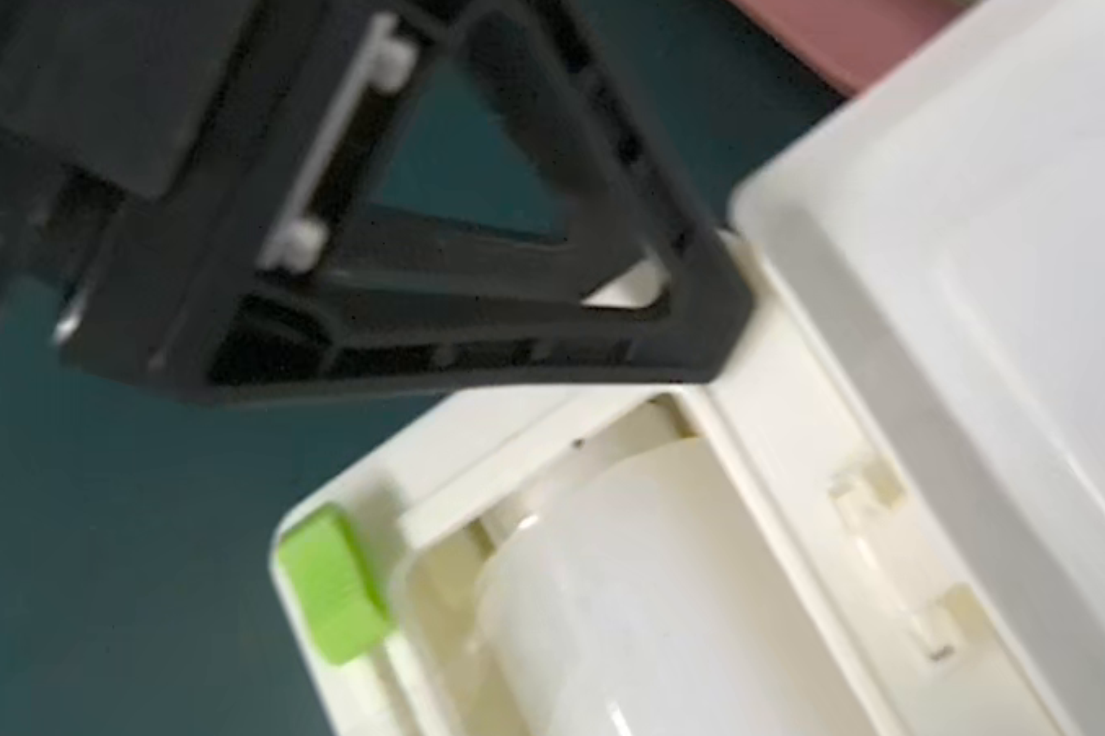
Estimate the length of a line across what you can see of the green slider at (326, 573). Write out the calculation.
Actual span ≈ 2.3 cm
Edge pixels: (304, 518), (361, 658)
Span in pixels = √((361 - 304)² + (658 - 518)²) = 151 px
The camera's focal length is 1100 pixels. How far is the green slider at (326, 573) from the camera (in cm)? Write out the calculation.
Distance = focal length × actual span / span in pixels = 1100 × 2.3 / 151 = 16.8 cm
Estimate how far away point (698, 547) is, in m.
0.178
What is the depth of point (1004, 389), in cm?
16.2
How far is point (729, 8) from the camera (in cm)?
29.0
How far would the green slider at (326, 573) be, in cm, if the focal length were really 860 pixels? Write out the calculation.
Distance = focal length × actual span / span in pixels = 860 × 2.3 / 151 = 13.1 cm
